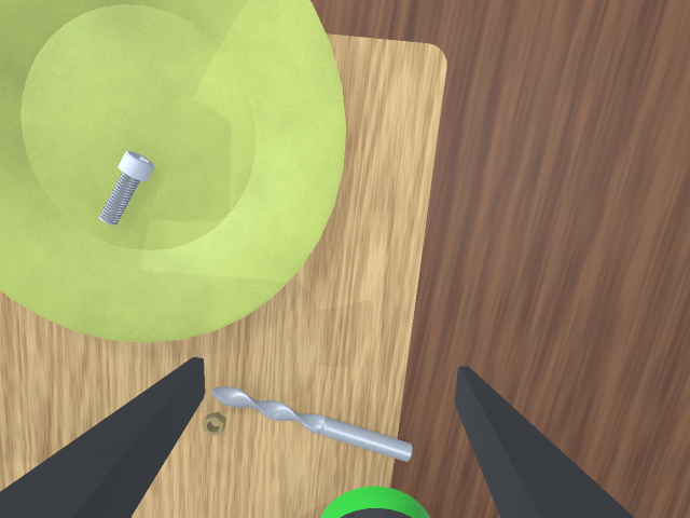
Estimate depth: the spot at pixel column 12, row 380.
0.223 m
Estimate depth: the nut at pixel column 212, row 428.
0.223 m
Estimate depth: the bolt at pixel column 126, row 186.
0.188 m
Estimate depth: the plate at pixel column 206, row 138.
0.192 m
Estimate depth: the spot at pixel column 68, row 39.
0.185 m
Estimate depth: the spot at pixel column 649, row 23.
0.182 m
